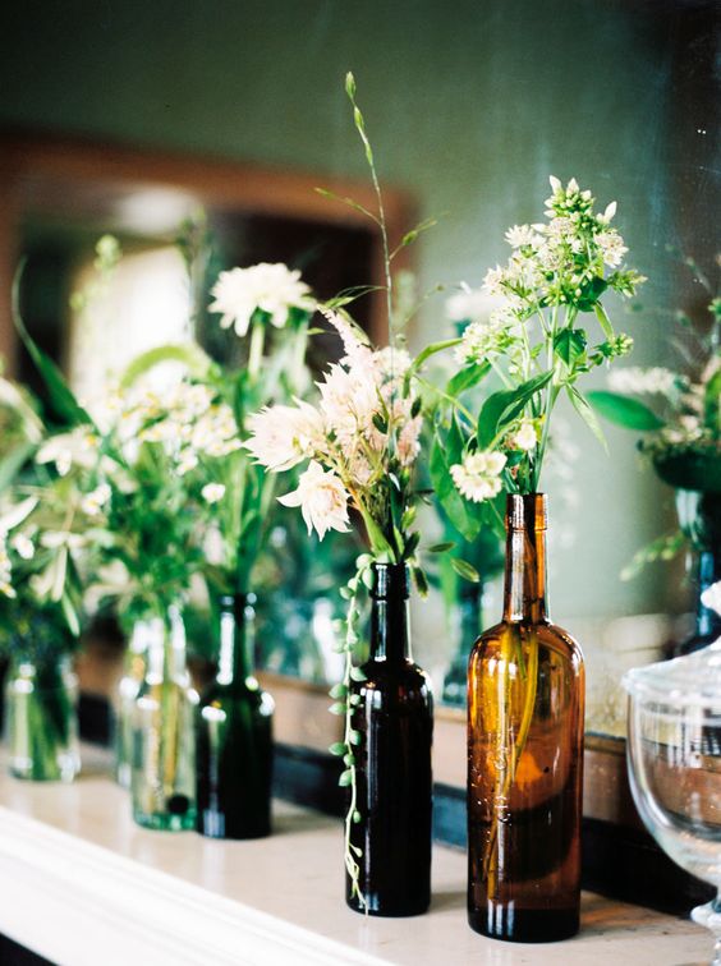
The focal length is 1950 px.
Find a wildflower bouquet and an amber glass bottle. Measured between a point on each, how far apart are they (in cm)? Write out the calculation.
Wildflower bouquet: at (531, 352), depth ≈ 123.3 cm
Amber glass bottle: at (526, 754), depth ≈ 123.1 cm
Offset across the image ≈ 25.4 cm
Depth offset = 123.3 - 123.1 = 0.2 cm
Total distance = sqrt(offset across the image^2 + depth offset^2) = sqrt(25.4^2 + 0.2^2) = 25.4 cm
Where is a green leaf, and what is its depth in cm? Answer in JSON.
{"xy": [49, 371], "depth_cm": 156.3}
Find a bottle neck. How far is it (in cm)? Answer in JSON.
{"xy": [526, 559], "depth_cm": 123.4}
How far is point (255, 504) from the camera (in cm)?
151.0
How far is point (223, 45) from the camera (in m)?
1.756
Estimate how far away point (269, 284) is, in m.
1.459
